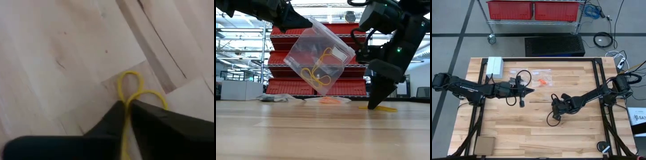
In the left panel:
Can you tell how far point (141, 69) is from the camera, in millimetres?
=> I'd say 98 millimetres.
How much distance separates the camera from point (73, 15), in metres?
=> About 0.102 metres.
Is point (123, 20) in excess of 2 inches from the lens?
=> yep
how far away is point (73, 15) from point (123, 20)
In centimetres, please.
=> roughly 3.5 centimetres
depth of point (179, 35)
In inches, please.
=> About 3.9 inches.
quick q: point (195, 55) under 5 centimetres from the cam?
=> nope
